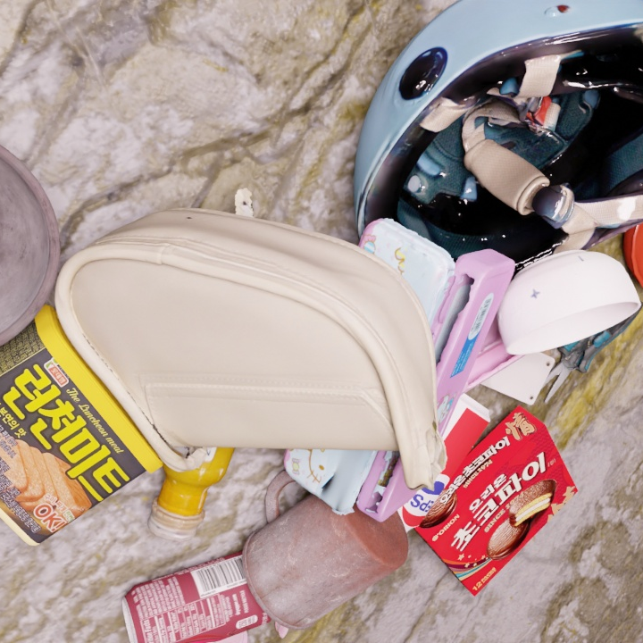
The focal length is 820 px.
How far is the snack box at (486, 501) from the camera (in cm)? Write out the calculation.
Endpoints: (554, 441), (440, 558)
Real size: about 16.0 cm
Apparent size = sqrt((554 - 440)^2 + (558 - 441)^2) = 163 px
Distance = focal length * real size / apparent size = 820 * 16.0 / 163 = 80.5 cm
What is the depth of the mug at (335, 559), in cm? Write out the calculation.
Endpoints: (264, 503), (406, 558)
Real size: about 12.5 cm
Apparent size = sqrt((406 - 264)^2 + (558 - 503)^2) = 152 px
Distance = focal length * real size / apparent size = 820 * 12.5 / 152 = 67.4 cm
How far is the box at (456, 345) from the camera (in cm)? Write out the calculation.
Endpoints: (439, 246), (345, 513)
Real size: about 20.6 cm
Apparent size = sqrt((439 - 345)^2 + (513 - 246)^2) = 283 px
Distance = focal length * real size / apparent size = 820 * 20.6 / 283 = 59.7 cm
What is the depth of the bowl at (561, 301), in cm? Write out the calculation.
Endpoints: (498, 327), (631, 278)
Real size: about 10.6 cm
Apparent size = sqrt((631 - 498)^2 + (327 - 278)^2) = 142 px
Distance = focal length * real size / apparent size = 820 * 10.6 / 142 = 61.2 cm
